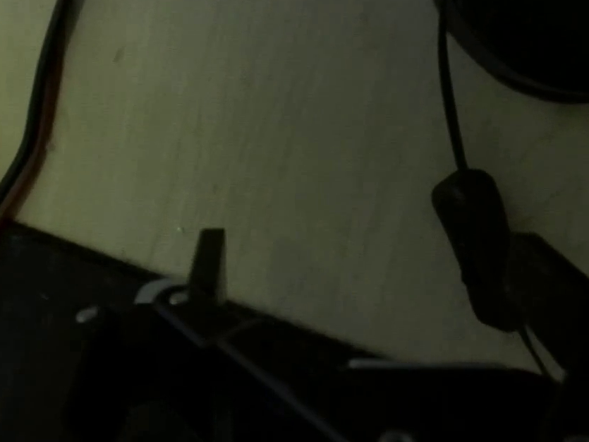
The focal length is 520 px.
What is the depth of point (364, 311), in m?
0.203
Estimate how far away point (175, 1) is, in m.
0.183
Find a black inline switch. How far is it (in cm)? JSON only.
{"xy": [468, 206], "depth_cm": 18.1}
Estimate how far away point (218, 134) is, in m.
0.192
